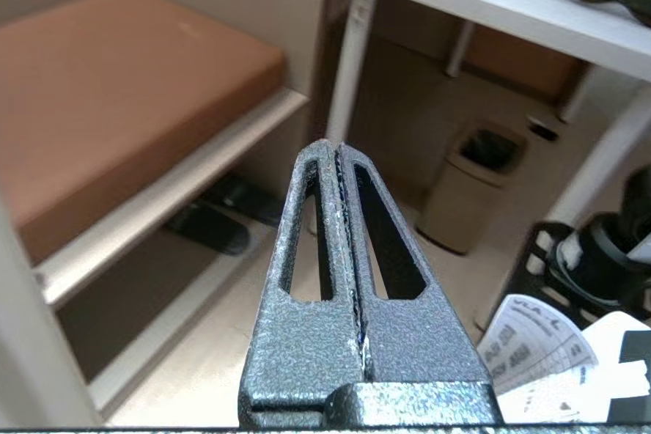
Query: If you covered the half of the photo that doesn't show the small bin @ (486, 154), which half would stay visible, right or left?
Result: right
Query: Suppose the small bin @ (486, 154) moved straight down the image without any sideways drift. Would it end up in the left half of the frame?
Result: no
